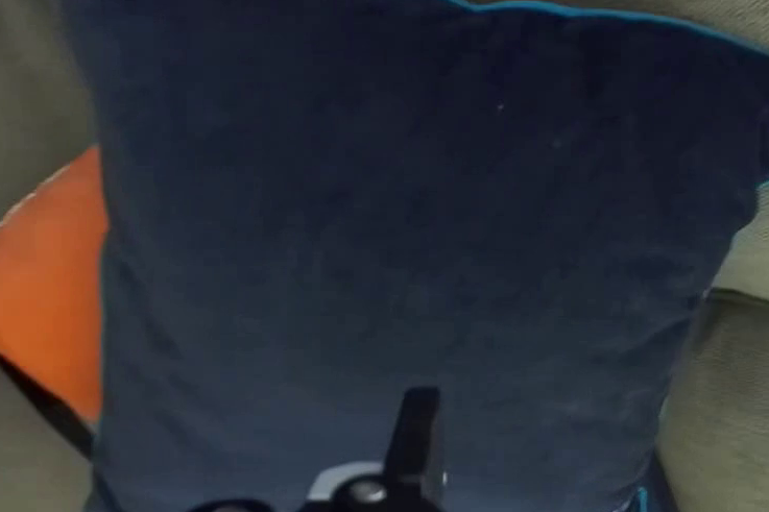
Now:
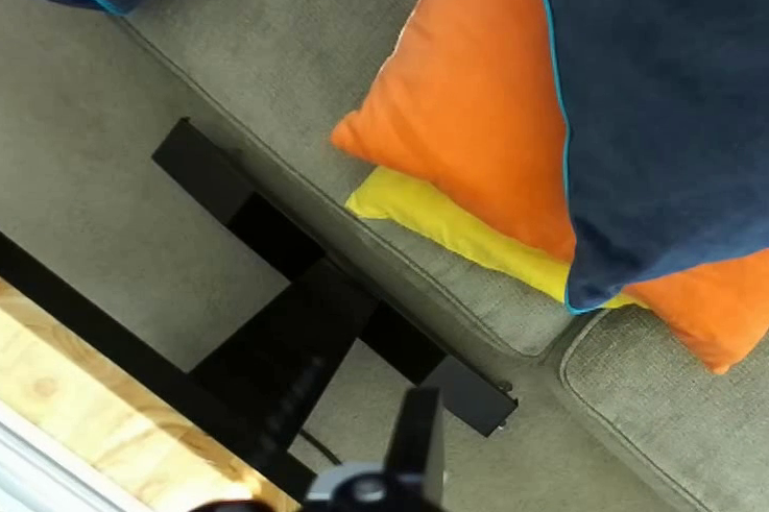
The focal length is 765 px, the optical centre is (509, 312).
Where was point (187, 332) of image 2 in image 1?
out of view
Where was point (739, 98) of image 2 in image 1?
[217, 459]
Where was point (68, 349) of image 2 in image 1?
out of view
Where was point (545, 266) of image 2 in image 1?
hidden
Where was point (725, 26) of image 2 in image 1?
[211, 413]
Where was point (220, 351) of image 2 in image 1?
out of view
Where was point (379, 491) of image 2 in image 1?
on the gripper
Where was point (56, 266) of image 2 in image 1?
out of view
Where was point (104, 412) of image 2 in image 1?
out of view
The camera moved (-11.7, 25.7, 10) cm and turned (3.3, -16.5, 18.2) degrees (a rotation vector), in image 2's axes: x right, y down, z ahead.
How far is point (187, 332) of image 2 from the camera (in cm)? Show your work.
Same point in image 1: out of view, so can't triangulate
Depth ≈ 122.9 cm
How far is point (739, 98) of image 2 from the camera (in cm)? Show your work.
Same point in image 1: (217, 459)
Lens distortion: small
Corrected for the turn = (217, 459) rotated by (-3.3, 16.5, -18.2) degrees = (508, 542)
Disparity in y = 542 - 98 = 444 px
Pixels from centre = 542 - 312 = 230 px
Depth = (focal length · move down - pixels from centre · move ahead) / disparity = (765 · 25.7 - 230 · 10) / 444 = (19660.5 - 2300) / 444 = 17360.5 / 444 = 39.1 cm
